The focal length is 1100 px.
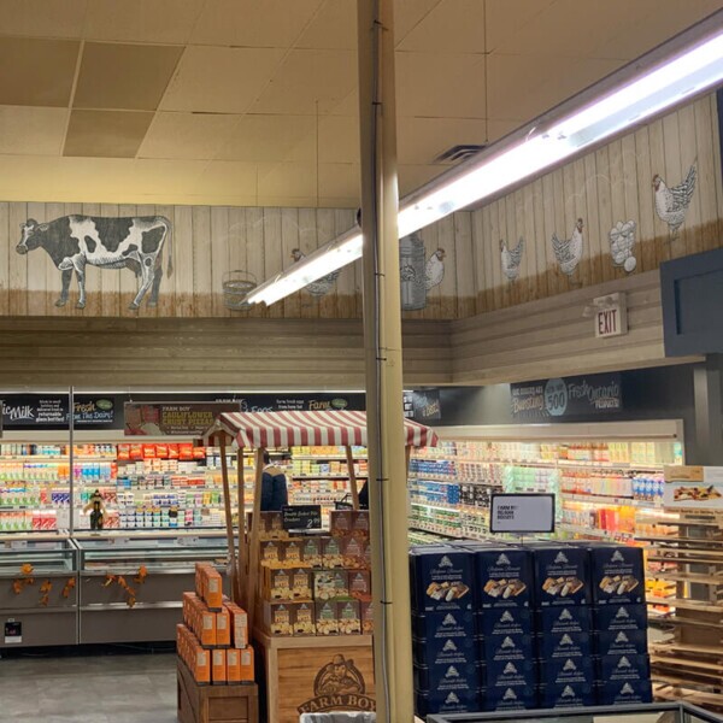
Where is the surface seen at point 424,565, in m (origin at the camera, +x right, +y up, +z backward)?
(0.23, -0.76, -4.09)

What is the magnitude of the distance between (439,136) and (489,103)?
0.87 metres

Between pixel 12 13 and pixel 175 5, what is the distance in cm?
89

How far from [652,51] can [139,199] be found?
7496 mm

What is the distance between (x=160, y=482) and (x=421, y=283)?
14.3ft

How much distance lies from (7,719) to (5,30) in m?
4.96

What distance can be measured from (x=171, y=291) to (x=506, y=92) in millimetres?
4461

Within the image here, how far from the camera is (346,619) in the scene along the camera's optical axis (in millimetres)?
7156

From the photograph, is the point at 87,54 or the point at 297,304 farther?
the point at 297,304

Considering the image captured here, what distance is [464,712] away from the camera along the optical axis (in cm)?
394

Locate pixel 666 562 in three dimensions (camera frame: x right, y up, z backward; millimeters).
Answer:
(2064, -1356, -7449)

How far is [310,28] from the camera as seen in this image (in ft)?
20.1

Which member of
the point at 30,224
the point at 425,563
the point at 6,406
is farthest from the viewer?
the point at 6,406

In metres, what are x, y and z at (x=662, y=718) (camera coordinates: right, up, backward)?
(1.02, -1.21, -3.73)

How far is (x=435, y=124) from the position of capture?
818 cm

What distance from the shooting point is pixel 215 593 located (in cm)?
733

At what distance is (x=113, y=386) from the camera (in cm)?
1110

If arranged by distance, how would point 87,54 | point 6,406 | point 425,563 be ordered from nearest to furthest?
point 425,563, point 87,54, point 6,406

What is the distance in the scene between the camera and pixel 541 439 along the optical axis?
431 inches

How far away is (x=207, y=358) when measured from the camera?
11.1 meters

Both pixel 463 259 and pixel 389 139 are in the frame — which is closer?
pixel 389 139

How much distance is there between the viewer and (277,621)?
279 inches

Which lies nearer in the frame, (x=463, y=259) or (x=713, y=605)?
(x=713, y=605)
